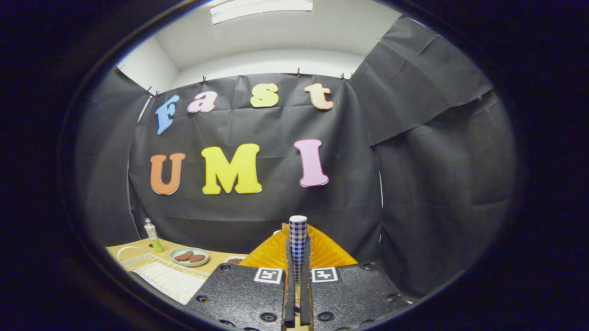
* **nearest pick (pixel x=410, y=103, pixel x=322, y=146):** pixel x=410, y=103
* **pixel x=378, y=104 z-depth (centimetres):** 75.8
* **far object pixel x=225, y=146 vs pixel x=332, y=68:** pixel x=332, y=68
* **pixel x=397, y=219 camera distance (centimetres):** 66.0
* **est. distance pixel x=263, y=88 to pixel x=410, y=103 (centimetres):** 93.9
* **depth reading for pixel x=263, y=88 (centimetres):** 89.2
